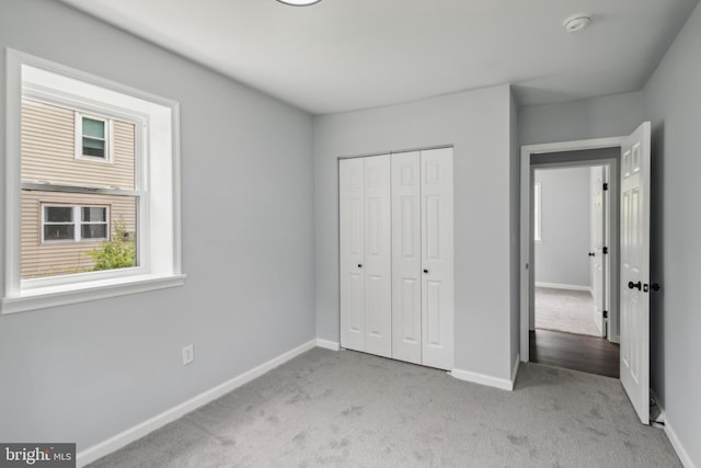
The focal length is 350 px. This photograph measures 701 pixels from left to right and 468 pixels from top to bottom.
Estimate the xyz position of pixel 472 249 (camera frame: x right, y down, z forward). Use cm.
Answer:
(105, 13, 302)

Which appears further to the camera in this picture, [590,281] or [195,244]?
[590,281]

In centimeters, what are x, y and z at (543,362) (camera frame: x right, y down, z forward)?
(191, 127, 347)

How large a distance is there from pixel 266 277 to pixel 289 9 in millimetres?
2118

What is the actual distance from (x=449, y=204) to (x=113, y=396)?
2.81 m

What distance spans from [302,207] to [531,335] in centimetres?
318

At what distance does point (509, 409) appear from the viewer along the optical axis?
2.55m

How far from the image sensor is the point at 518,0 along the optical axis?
1777 mm

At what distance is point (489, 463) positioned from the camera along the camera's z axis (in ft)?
6.50

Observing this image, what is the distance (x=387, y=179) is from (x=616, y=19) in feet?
6.52

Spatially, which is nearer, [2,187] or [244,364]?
[2,187]

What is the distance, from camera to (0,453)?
1.64m

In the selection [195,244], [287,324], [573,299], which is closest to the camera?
[195,244]

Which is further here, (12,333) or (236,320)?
(236,320)

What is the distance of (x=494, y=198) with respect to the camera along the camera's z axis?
2.92 metres

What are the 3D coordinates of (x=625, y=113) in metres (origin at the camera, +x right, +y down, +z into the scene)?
(2.40, -1.05, 3.05)

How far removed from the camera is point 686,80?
2.01 m

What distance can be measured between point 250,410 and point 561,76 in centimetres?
341

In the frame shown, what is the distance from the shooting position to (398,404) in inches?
103

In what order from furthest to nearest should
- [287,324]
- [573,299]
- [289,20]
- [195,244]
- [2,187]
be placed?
1. [573,299]
2. [287,324]
3. [195,244]
4. [289,20]
5. [2,187]

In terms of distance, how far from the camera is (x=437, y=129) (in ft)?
10.3

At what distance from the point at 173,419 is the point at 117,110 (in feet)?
6.84

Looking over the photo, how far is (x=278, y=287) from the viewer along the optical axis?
3.33 m
